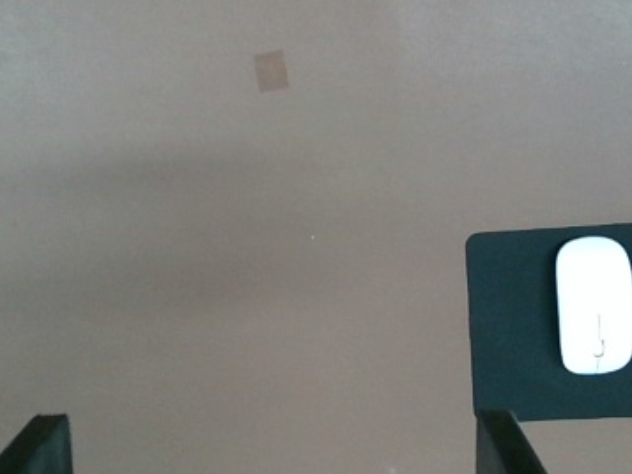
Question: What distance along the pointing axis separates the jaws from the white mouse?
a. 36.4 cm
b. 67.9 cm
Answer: a

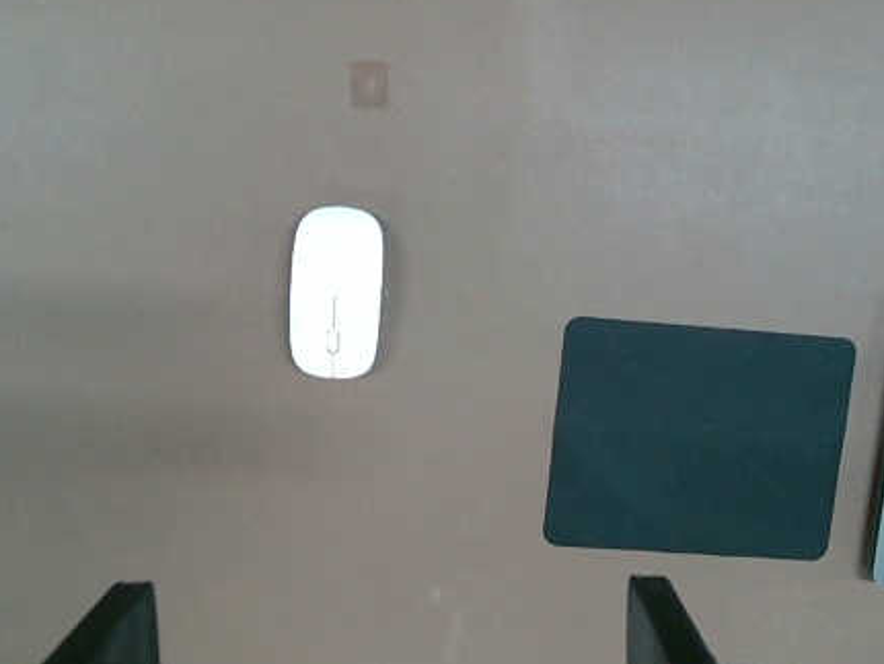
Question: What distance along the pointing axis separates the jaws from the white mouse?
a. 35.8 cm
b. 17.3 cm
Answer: a

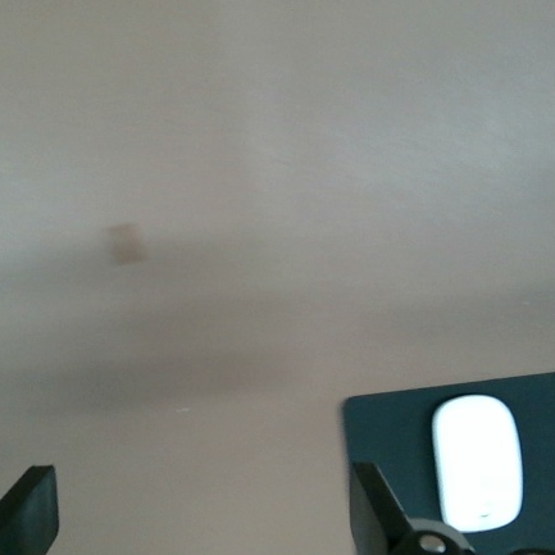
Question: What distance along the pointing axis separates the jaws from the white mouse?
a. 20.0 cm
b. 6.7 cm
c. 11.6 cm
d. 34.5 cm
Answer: a

